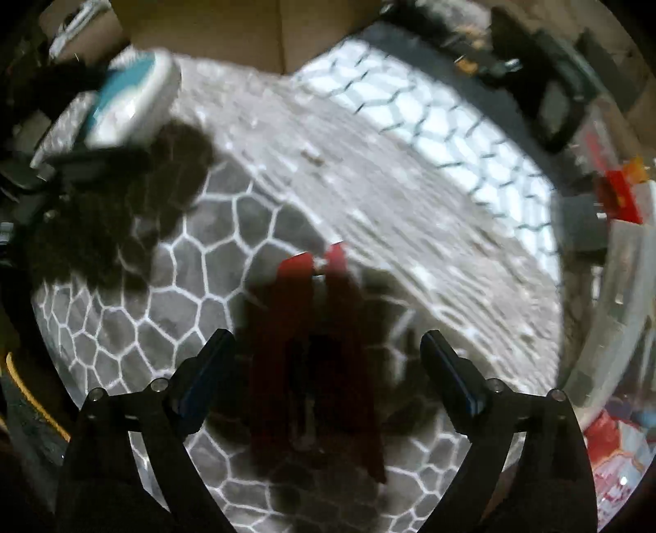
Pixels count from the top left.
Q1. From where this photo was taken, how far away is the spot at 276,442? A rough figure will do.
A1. Maybe 13 centimetres.

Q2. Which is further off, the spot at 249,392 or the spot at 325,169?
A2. The spot at 325,169, it's more distant.

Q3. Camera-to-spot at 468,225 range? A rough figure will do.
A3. About 16 centimetres from the camera.

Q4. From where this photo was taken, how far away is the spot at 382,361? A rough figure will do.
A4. The camera is 14 centimetres from the spot at 382,361.

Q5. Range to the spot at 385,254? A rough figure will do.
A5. Somewhere near 15 centimetres.

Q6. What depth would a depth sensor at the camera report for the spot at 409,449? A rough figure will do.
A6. Its depth is about 13 centimetres.

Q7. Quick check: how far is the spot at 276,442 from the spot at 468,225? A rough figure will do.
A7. My estimate is 19 centimetres.

